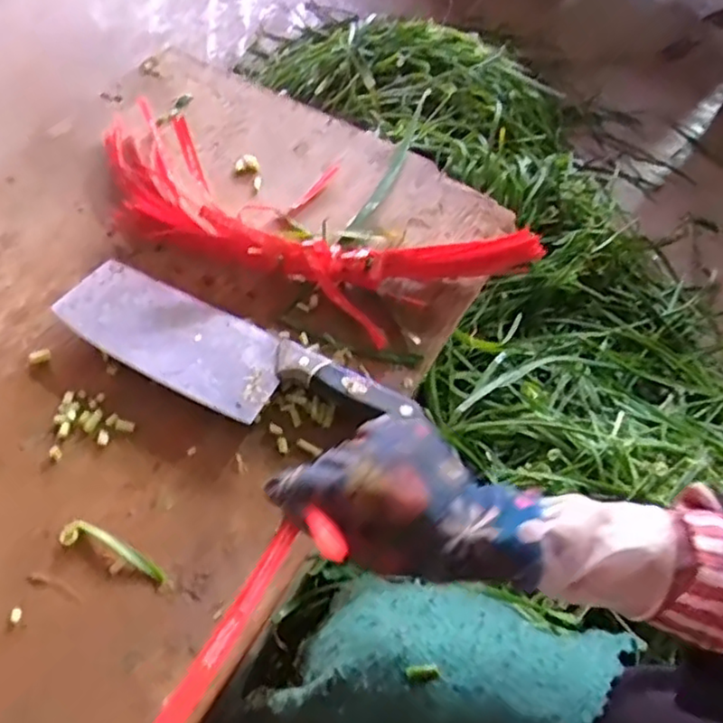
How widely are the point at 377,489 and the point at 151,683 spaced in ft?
0.625

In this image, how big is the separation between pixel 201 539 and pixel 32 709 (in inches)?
5.07

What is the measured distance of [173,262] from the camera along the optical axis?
0.551 metres

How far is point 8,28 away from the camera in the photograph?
1.449 meters

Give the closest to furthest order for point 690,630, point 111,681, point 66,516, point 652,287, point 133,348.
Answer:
1. point 690,630
2. point 111,681
3. point 66,516
4. point 133,348
5. point 652,287

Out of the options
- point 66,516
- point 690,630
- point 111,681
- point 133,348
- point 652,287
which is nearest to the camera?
point 690,630

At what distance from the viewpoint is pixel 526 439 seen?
0.734 meters

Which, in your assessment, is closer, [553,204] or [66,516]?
[66,516]

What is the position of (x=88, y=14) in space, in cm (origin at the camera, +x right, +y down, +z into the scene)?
(-61.1, -77.4, 146.8)

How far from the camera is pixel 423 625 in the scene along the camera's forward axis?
1.323 ft

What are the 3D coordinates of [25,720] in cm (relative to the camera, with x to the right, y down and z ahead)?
(-18.8, 20.1, 36.9)

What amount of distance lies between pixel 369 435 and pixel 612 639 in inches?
9.50

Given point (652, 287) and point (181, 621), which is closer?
point (181, 621)

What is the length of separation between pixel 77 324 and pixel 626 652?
450mm

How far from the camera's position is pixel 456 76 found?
1019mm

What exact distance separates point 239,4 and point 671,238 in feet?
3.498

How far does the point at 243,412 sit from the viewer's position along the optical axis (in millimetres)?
458

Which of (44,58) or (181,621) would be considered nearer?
(181,621)

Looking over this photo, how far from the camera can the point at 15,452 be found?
1.468ft

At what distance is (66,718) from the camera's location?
14.64 inches

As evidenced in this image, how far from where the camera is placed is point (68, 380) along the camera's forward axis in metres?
0.482

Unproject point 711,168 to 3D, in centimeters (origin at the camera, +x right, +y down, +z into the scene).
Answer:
(68.9, -38.0, 129.3)

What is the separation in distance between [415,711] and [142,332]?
1.035ft
